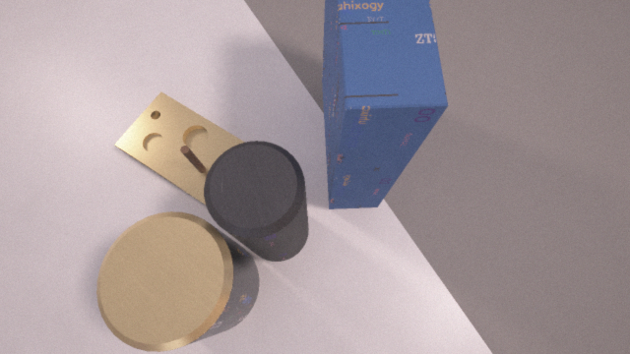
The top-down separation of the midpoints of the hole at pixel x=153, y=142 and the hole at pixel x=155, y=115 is 1 inch.
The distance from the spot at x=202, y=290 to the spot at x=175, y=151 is 7 inches.
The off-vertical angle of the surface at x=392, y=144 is 0 deg.
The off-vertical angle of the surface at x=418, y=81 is 90 deg.
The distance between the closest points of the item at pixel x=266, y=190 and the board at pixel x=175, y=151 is 1 inch.
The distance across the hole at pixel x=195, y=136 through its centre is 1 inch.
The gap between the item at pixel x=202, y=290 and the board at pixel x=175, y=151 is 1 inch.
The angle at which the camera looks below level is 72 deg.
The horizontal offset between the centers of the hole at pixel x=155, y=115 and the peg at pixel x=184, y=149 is 3 inches.
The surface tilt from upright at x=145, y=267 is 90 deg.
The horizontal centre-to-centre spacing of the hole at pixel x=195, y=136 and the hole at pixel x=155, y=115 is 2 inches.
